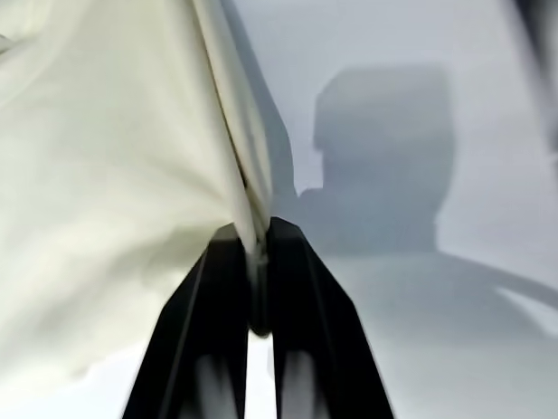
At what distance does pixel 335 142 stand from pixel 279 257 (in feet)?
0.189

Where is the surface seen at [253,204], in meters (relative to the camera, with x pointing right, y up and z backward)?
(-0.008, 0.001, -0.082)

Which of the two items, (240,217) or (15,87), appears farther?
(15,87)

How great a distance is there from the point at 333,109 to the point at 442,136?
0.041 meters

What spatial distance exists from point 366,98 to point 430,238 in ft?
0.188

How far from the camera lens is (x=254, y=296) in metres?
0.074

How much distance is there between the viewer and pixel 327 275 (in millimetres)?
67

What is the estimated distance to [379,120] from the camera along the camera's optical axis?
0.104 meters

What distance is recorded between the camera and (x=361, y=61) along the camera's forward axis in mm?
103

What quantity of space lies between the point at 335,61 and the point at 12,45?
0.163 m

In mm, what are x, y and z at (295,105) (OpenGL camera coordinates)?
(6, 39, -106)

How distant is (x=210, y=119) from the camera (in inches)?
3.50

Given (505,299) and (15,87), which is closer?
(505,299)

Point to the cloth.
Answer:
(99, 172)

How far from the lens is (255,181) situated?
0.086 metres

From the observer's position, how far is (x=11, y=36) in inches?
5.47

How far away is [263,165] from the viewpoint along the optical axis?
3.55 inches
